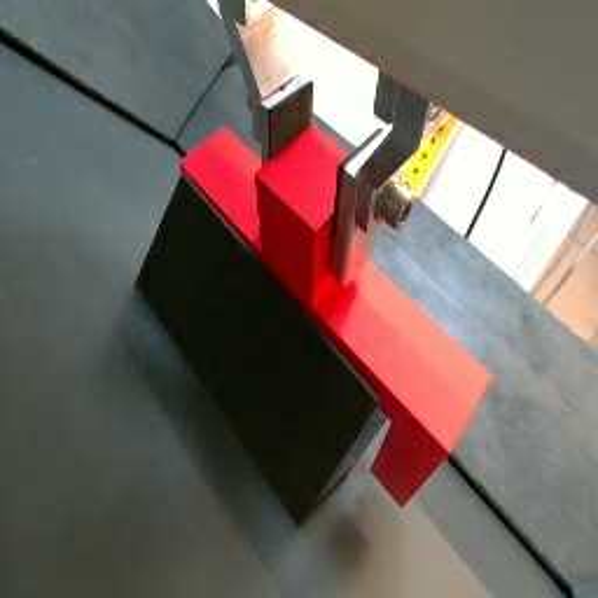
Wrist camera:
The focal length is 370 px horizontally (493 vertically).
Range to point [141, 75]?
17.5 in

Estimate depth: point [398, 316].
5.7 in

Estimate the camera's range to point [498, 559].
9.6 in

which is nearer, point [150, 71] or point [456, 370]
point [456, 370]

